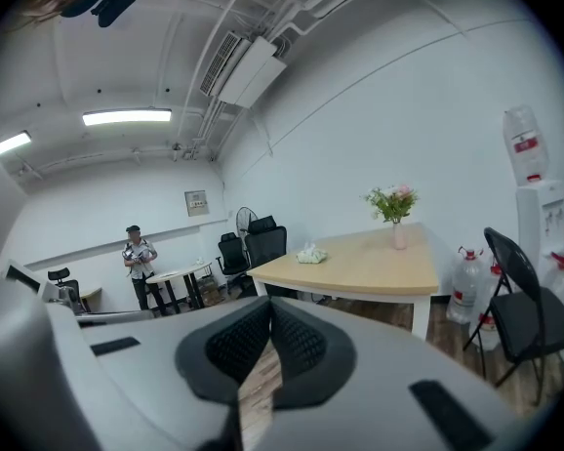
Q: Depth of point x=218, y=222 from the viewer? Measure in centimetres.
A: Around 316.9 cm
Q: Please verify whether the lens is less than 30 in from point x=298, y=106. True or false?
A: False
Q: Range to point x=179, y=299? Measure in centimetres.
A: Around 239.9 cm
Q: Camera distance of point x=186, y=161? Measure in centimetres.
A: Around 280.6 cm
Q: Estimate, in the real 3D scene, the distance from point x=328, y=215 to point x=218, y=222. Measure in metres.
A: Around 2.522 m
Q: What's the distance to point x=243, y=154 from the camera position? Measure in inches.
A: Around 98.7 in
